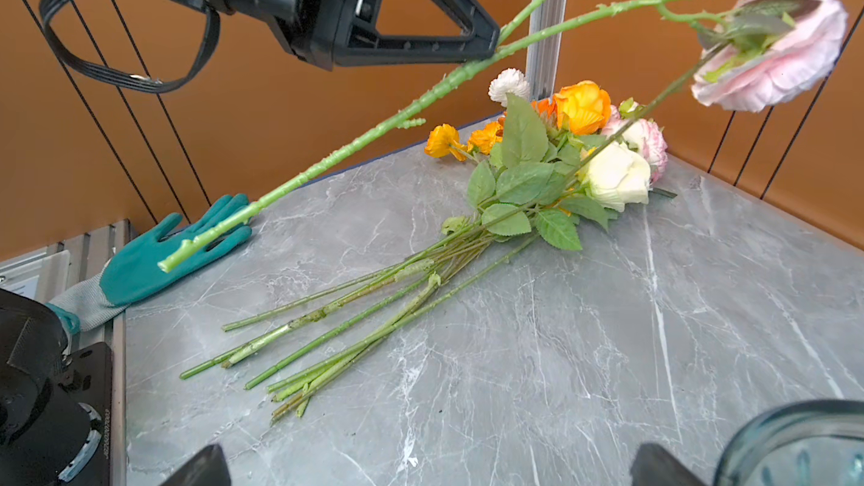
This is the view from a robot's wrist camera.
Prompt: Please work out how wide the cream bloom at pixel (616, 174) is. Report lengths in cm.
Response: Just about 6.9 cm.

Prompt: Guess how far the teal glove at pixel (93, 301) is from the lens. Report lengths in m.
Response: Around 0.450 m.

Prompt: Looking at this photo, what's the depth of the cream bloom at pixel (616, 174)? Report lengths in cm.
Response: That's 43.0 cm.

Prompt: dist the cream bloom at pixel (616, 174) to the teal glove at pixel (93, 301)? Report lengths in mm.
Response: Roughly 581 mm.

